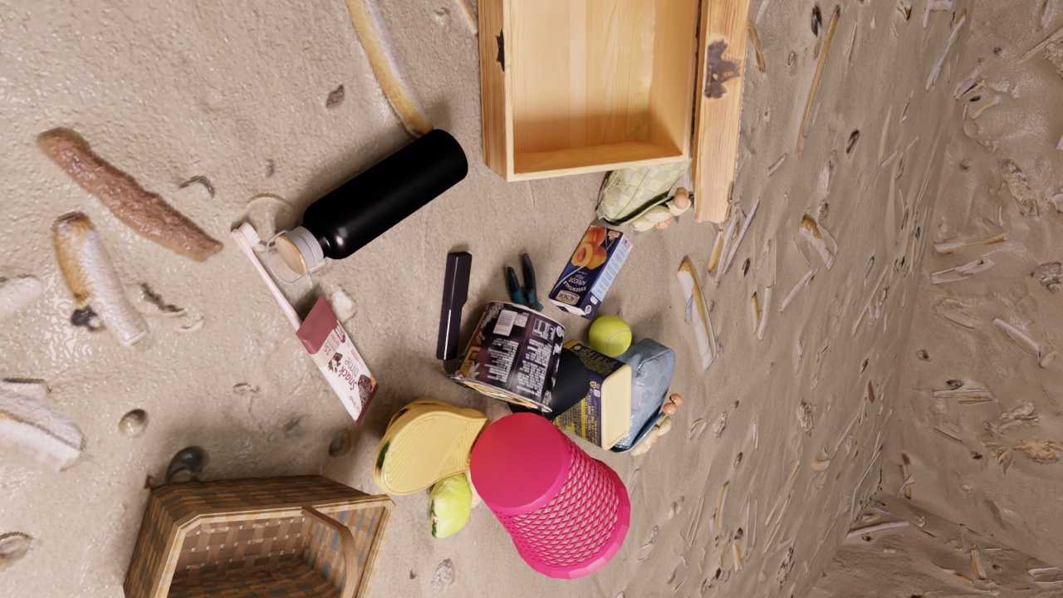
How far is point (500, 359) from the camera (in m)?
0.902
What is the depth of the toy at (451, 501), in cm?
102.7
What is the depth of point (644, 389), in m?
1.201
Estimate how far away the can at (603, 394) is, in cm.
114.0
